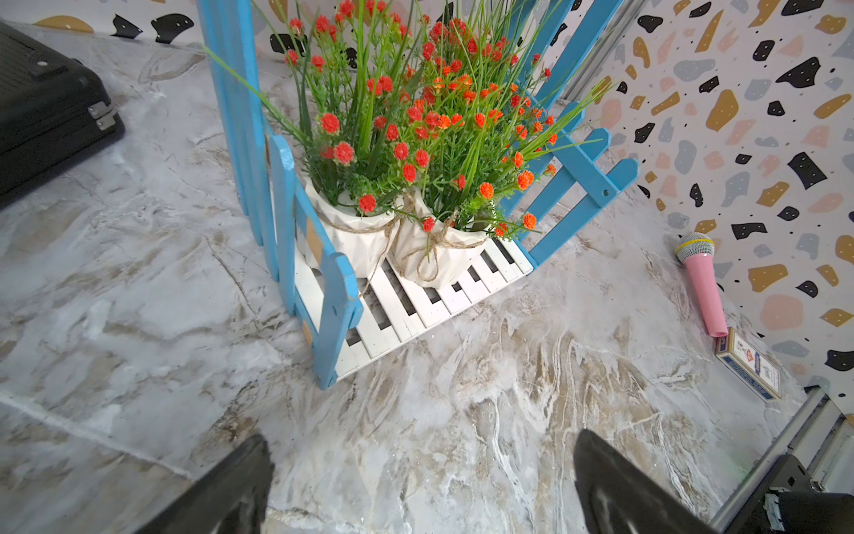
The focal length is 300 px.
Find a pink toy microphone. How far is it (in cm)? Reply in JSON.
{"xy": [695, 251], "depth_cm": 51.3}
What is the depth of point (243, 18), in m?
0.124
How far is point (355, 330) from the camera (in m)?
0.275
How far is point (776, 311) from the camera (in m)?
0.536
